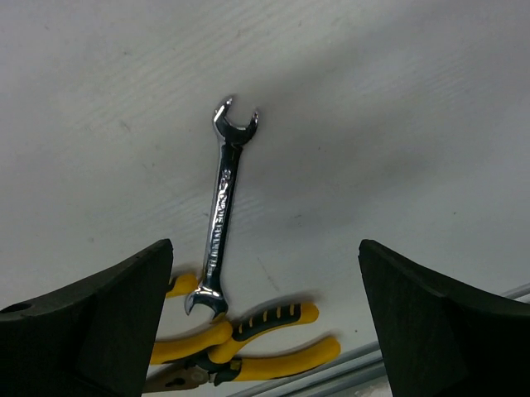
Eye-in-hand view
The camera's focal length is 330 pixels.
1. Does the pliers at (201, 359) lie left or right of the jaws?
left
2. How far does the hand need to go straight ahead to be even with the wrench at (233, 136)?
~0.062 m
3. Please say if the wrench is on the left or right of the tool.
left
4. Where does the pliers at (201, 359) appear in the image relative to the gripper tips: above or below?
below
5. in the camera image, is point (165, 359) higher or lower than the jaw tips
lower
